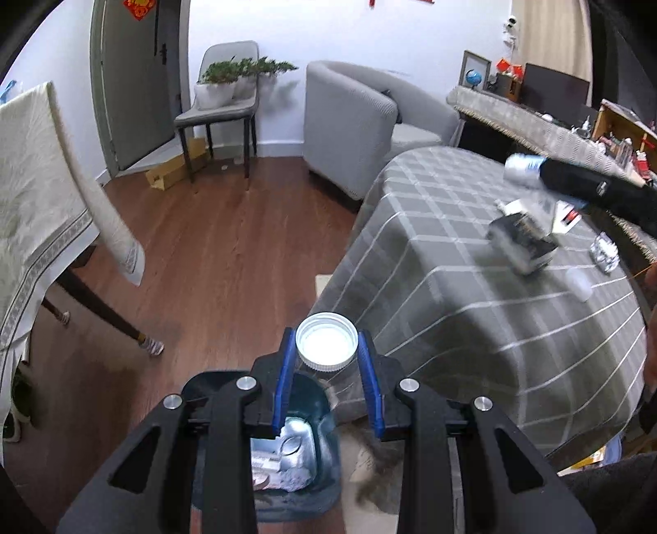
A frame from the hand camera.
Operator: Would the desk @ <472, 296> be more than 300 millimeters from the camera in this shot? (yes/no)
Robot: No.
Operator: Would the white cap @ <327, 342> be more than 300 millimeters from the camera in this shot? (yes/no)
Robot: No.
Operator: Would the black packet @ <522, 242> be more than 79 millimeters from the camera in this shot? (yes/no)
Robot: Yes.
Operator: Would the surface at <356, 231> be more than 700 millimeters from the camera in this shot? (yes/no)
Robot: No.
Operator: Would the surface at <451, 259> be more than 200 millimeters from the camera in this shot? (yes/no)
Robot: No.
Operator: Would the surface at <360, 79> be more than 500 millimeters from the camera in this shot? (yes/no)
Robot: Yes.
